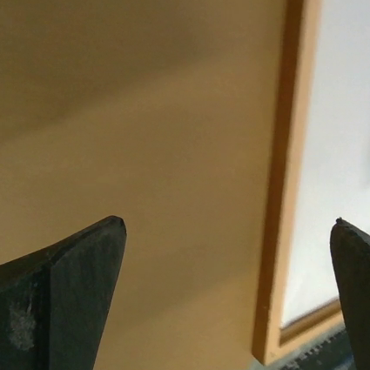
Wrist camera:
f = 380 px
* **the backing board at (117, 125) distance from lens (mm):** 226
* **the backing board at (117, 125) / pixel (299, 73) distance (mm):** 127
* **pixel (299, 73) depth (from camera) (mm):** 251
